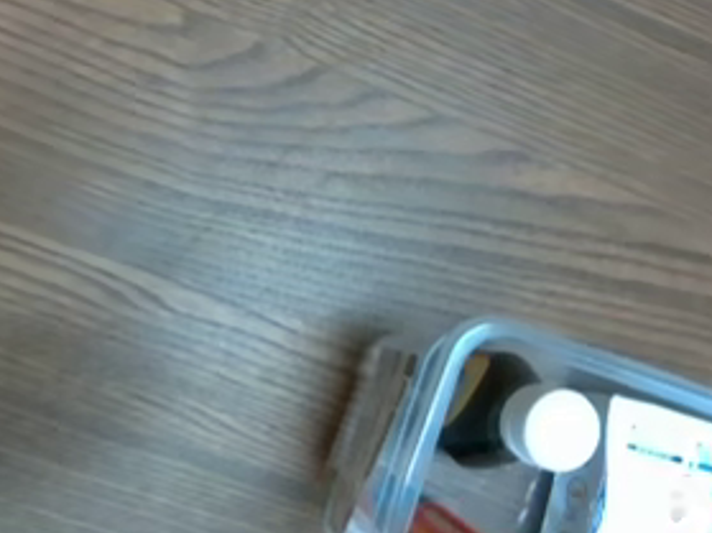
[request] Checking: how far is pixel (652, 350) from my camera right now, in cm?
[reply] The camera is 46.1 centimeters from pixel (652, 350).
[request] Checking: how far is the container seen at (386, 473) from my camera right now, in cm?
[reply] The camera is 33.7 centimeters from the container seen at (386, 473).
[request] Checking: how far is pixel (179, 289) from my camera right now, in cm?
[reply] The camera is 38.0 centimeters from pixel (179, 289).
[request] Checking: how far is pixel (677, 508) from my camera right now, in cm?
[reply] The camera is 41.4 centimeters from pixel (677, 508).
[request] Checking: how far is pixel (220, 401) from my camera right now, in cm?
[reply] The camera is 38.6 centimeters from pixel (220, 401).
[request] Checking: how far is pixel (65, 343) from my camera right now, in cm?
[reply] The camera is 36.2 centimeters from pixel (65, 343).
